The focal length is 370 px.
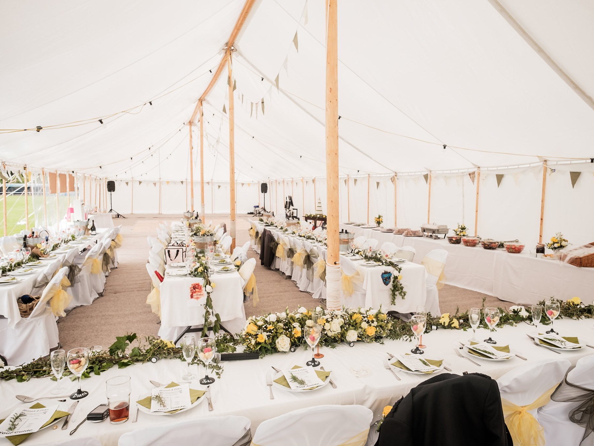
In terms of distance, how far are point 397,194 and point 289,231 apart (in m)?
3.15

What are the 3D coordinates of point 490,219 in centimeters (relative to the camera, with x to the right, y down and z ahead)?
(376, -8, 709)

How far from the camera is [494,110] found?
171 inches

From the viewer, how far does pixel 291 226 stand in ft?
29.9

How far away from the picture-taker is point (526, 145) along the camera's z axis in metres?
5.08

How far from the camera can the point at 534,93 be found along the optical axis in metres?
3.78

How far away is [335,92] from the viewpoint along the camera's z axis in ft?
10.2

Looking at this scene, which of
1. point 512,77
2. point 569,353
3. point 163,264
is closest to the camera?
point 569,353

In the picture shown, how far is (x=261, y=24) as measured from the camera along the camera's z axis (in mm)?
5194

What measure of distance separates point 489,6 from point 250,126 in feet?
25.9

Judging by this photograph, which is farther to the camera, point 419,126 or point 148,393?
point 419,126

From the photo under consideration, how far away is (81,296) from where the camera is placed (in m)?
5.60

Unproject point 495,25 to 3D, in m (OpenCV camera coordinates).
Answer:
(1.73, -1.72, 3.19)

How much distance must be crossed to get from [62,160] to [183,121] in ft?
16.5

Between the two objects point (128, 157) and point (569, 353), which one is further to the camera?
point (128, 157)

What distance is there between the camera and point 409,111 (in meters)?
5.12

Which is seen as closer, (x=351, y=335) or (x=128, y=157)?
(x=351, y=335)

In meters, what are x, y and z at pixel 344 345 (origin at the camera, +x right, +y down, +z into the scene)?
(0.29, 0.76, 2.30)

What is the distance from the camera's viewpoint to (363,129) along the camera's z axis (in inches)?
259

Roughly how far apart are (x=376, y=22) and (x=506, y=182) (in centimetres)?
437

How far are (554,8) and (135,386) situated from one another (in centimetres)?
377

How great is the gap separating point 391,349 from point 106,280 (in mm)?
6422

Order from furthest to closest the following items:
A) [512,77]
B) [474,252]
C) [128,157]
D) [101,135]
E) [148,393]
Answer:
[128,157] → [101,135] → [474,252] → [512,77] → [148,393]
